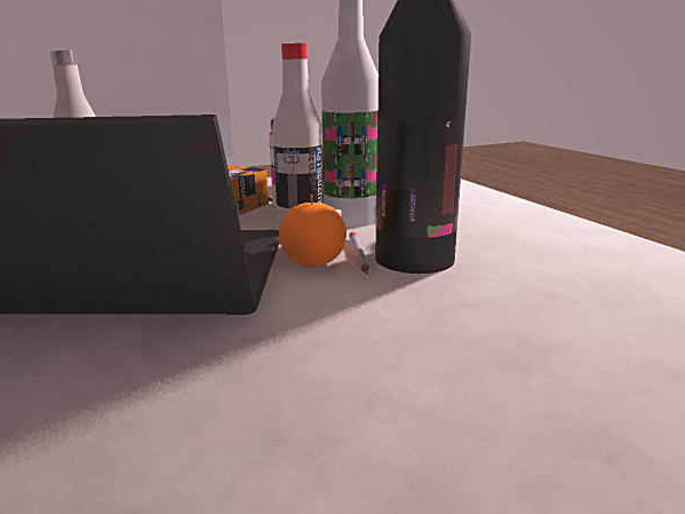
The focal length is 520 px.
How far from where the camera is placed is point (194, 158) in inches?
13.14

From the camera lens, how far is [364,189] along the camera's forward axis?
685 mm

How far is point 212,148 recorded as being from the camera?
0.33 meters

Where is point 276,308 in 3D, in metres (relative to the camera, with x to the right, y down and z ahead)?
(-0.061, 0.047, 0.474)

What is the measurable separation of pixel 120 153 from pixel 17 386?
183mm

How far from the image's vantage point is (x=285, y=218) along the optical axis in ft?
1.80

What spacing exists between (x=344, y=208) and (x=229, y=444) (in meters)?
0.43

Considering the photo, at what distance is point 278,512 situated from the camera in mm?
261

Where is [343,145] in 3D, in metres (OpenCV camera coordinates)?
(0.001, -0.142, 0.662)

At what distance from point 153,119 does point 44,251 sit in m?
0.17

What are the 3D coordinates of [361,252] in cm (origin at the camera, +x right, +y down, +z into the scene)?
(2.1, -0.6, 58.2)

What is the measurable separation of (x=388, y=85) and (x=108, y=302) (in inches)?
12.92

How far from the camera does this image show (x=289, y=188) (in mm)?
632

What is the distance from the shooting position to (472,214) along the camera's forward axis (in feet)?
2.47

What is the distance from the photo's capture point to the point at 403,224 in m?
0.53

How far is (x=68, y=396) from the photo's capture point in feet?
1.14

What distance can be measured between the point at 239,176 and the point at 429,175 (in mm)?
333
